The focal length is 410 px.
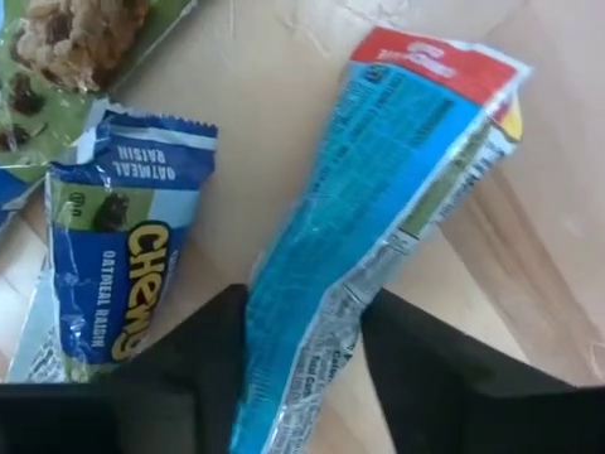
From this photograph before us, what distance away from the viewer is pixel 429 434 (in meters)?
0.07

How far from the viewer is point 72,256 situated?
0.263ft

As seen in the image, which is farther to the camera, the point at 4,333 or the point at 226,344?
the point at 4,333

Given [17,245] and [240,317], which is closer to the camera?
[240,317]

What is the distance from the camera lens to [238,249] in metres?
0.11

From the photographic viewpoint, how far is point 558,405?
4.6 cm

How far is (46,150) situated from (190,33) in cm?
4.4

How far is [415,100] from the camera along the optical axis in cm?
7.9

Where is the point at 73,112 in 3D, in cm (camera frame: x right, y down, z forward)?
(-5.0, -2.5, 8.5)

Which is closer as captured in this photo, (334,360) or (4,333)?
(334,360)

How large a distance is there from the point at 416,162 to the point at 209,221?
0.06 m

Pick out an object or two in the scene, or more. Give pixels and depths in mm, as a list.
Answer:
- oatmeal raisin bar [126,238]: 84 mm

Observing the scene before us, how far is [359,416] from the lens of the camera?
12.7 cm

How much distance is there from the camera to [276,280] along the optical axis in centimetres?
9.0

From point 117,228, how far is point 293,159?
0.153 ft

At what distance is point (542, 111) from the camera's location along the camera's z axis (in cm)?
10.5

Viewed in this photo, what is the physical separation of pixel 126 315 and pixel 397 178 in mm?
66

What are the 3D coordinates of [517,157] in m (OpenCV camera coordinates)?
(0.053, -0.017, 0.107)
